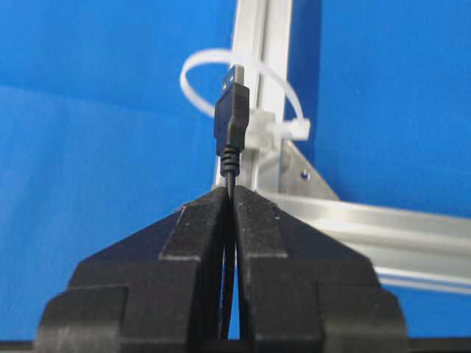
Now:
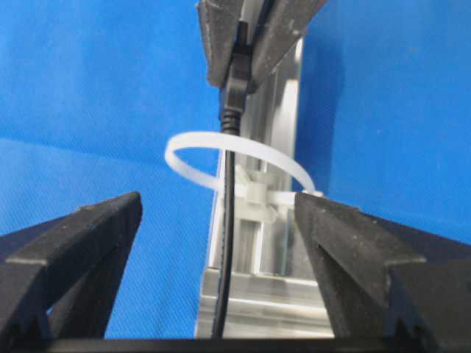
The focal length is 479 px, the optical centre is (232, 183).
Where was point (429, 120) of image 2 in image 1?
[400, 85]
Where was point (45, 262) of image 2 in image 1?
on the gripper
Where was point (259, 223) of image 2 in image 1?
[257, 150]
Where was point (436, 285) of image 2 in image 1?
on the gripper
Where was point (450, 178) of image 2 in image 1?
[418, 130]
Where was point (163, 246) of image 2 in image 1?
[175, 181]
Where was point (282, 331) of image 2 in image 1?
hidden
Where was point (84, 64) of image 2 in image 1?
[107, 35]
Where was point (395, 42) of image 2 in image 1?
[370, 22]
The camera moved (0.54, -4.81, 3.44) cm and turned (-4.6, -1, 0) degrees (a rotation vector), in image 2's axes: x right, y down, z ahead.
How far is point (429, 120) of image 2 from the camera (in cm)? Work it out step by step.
Match in image 1: (400, 85)
Lens distortion: small
Corrected for the turn = (400, 85) rotated by (4.6, 1, 0) degrees = (413, 43)
Shift in y = 43 - 120 = -77 px
Pixels from centre = 43 - 183 = -140 px
Depth = (focal length × move down - pixels from centre × move ahead) / shift = (479 × (-4.81) - (-140) × 3.44) / (-77) = (-2303.99 - (-481.6)) / (-77) = -1822.39 / (-77) = 23.7 cm
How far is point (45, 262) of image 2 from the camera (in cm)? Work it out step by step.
Match in image 1: it moves with the camera, so can't triangulate
Depth ≈ 9.0 cm
